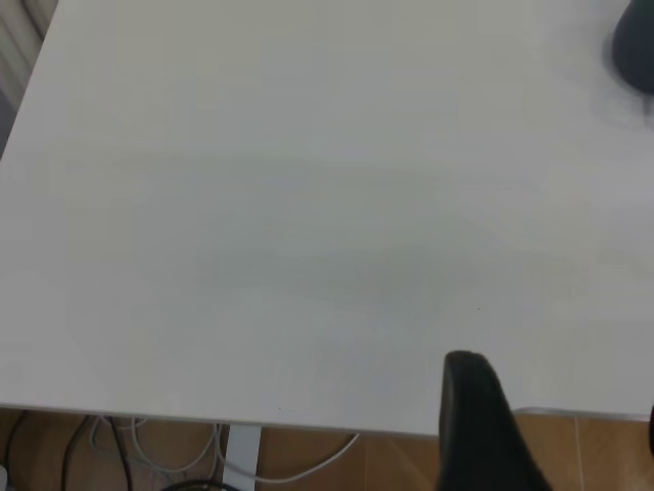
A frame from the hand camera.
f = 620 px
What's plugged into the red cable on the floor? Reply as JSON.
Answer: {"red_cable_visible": false, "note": "The cables on the floor are black and white, and none is red."}
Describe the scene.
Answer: A mostly bare white tabletop fills the view, with part of a dark rounded object at the upper right. Below its near edge, black and white cables lie on a brown tiled floor. Dark gripper fingers reach in from the bottom right.
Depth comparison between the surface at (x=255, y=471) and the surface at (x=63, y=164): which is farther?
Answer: The surface at (x=255, y=471)
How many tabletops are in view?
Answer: Just one.
